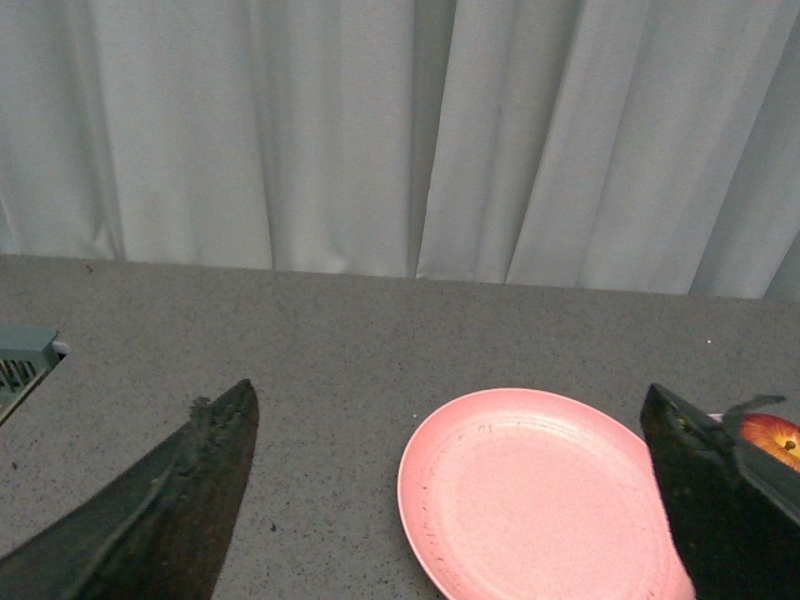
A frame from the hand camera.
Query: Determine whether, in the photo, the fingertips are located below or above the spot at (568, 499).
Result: Above.
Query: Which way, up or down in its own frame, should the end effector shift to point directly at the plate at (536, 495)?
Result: Down.
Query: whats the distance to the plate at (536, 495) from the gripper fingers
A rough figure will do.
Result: 35 cm.
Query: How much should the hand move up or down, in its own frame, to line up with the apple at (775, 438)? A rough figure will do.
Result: Down: 21 cm.
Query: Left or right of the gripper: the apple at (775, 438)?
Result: Right.
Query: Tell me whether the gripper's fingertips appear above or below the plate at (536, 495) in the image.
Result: Above.
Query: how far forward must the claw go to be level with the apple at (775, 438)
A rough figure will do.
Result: 20 cm.
